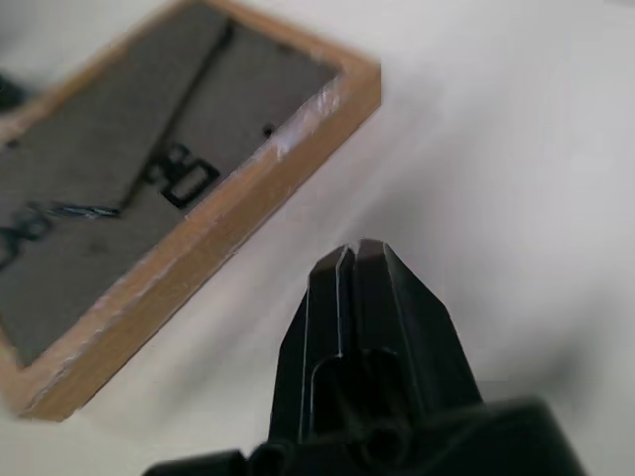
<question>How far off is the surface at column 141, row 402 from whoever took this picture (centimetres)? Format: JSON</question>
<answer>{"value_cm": 12.6}</answer>
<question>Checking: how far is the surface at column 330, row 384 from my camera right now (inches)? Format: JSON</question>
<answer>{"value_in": 2.5}</answer>
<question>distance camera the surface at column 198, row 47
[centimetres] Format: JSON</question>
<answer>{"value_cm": 17.5}</answer>
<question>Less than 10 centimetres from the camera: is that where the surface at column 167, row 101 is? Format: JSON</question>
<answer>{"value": false}</answer>
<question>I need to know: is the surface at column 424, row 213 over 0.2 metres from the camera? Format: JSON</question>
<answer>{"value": false}</answer>
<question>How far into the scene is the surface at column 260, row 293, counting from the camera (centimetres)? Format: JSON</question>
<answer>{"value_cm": 14.5}</answer>
